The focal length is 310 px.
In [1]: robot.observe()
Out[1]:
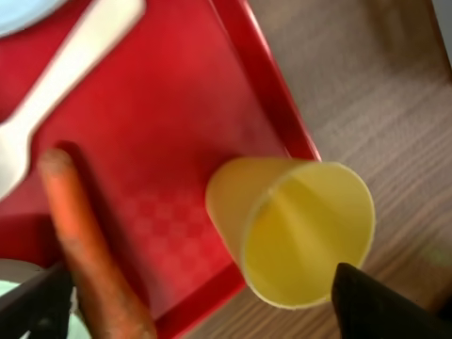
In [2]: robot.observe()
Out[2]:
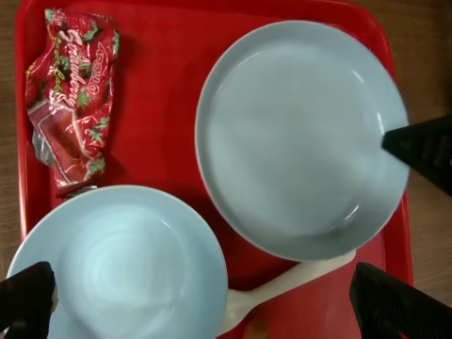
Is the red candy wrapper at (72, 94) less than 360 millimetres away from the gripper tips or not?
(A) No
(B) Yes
B
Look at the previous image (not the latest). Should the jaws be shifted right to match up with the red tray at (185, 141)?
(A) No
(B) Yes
A
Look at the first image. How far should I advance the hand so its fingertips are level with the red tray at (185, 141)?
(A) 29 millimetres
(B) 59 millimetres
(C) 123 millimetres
C
